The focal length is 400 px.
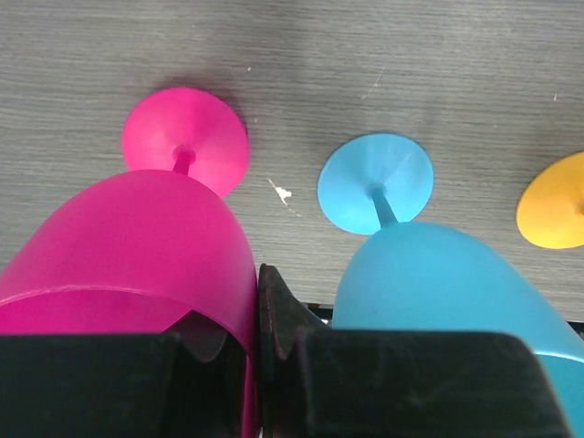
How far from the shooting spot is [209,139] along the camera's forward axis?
229 millimetres

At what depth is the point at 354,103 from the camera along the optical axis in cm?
23.5

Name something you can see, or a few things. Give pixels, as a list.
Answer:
- pink plastic glass (136, 246)

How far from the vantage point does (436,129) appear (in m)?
0.245

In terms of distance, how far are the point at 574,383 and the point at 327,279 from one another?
185mm

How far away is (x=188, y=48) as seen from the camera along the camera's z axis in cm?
21.5

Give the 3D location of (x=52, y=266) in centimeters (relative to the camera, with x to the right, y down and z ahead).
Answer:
(-5.4, 1.1, 8.4)

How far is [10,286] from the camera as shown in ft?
0.266

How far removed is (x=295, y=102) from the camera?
0.233m

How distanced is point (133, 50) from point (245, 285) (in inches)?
6.71

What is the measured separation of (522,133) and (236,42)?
0.582 ft

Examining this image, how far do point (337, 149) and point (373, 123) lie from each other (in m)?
0.026

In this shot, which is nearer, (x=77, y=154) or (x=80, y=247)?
(x=80, y=247)

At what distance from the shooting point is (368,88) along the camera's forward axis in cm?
23.0

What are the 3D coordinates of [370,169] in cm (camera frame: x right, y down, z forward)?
(4.9, -3.2, 25.5)

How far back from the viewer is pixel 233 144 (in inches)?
9.14

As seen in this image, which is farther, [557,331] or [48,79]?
[48,79]

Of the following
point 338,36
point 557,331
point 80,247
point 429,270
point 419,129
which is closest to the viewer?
point 80,247
